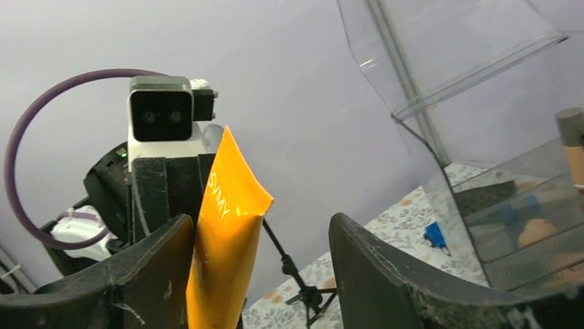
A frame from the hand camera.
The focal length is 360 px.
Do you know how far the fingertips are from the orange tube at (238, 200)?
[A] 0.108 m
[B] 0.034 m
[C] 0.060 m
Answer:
[B] 0.034 m
